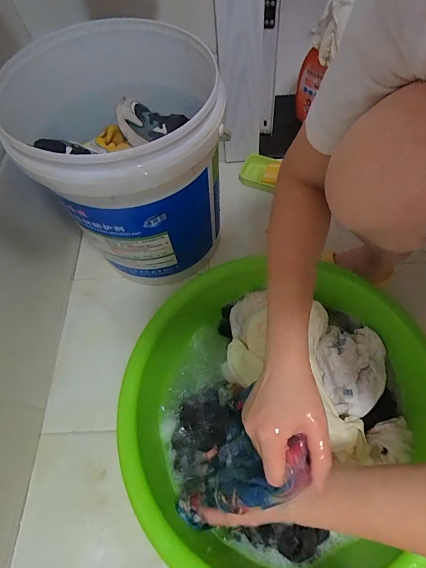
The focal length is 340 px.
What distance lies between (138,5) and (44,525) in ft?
2.795

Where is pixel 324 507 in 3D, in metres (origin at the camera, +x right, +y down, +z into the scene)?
(0.114, 0.226, 0.345)

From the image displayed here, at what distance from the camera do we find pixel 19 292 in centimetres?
63.1

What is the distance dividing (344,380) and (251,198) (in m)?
0.487

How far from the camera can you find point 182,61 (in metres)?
0.523

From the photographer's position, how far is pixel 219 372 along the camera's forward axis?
58.2 centimetres

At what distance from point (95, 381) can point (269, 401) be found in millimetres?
403

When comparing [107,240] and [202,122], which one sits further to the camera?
[107,240]

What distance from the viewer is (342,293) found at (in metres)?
0.531

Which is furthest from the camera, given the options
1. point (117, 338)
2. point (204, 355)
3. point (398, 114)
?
point (117, 338)

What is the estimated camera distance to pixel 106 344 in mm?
665

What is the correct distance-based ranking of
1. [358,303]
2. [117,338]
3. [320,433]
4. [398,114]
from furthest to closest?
1. [117,338]
2. [358,303]
3. [320,433]
4. [398,114]

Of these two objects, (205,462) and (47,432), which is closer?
(205,462)

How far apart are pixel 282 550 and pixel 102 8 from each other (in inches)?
32.49

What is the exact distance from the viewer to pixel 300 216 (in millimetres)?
399

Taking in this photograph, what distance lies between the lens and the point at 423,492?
0.286m

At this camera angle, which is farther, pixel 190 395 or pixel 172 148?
pixel 190 395

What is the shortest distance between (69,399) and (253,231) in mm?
529

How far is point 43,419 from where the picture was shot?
0.622 m

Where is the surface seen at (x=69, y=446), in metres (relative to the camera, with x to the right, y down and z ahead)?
(-0.237, 0.269, 0.591)

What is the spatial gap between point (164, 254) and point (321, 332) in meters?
0.301

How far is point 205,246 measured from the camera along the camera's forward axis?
2.215ft

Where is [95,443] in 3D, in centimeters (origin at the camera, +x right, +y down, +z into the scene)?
(-19.6, 26.8, 59.6)
